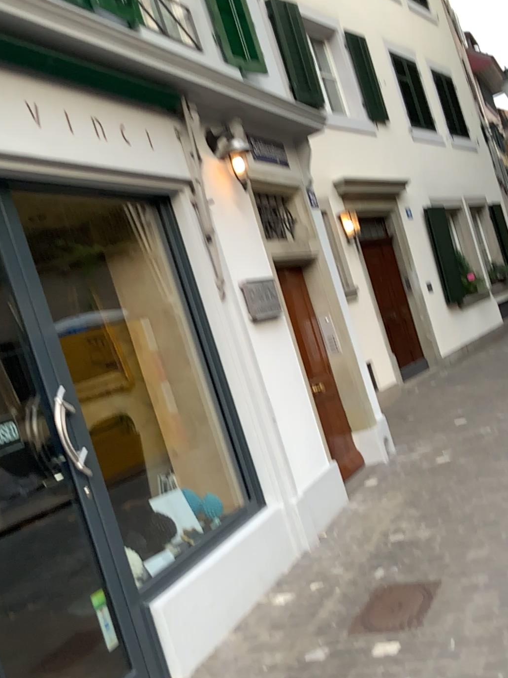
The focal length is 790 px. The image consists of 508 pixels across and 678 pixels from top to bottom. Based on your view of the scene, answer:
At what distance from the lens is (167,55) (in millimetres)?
4577

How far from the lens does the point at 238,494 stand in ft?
15.9

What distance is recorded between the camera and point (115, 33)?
413cm

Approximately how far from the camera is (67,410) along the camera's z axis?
3486 mm

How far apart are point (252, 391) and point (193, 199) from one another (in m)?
1.24

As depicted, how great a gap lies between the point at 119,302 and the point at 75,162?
51.6 inches

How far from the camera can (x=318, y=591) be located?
13.5 ft

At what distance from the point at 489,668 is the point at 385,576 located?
47.9 inches

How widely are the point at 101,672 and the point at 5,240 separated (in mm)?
1921

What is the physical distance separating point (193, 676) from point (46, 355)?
1.58 metres

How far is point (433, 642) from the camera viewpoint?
10.3ft

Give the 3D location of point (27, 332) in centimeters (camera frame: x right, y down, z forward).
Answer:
(-100, -3, 347)

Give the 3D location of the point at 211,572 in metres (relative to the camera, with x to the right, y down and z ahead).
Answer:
(-0.22, 1.20, 4.00)

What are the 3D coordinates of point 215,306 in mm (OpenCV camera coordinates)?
(-238, -199, 4870)

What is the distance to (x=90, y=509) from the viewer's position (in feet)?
11.4

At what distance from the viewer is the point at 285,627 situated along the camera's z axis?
3739 millimetres

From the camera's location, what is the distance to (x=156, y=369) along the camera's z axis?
16.2 ft
